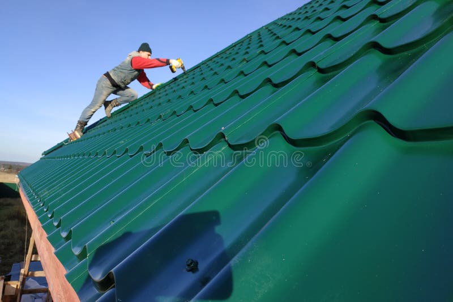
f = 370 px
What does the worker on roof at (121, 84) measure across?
Best guess: 0.49 meters.

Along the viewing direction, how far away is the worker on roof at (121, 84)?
About 4.90 meters.

